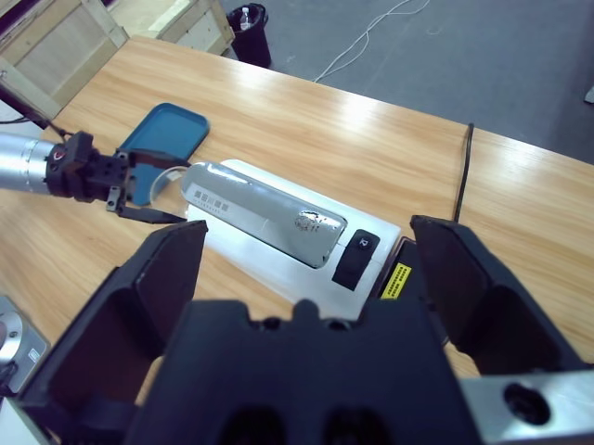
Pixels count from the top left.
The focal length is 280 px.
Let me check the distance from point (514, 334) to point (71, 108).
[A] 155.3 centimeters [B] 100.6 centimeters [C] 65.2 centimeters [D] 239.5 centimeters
B
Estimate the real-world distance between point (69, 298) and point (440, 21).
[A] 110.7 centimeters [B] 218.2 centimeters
B
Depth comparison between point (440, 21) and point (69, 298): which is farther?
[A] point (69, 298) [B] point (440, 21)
B
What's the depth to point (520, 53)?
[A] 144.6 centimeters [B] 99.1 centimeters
A
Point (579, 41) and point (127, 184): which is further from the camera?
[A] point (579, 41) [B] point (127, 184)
A
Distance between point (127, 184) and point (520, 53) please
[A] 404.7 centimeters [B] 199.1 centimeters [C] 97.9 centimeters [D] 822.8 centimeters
B
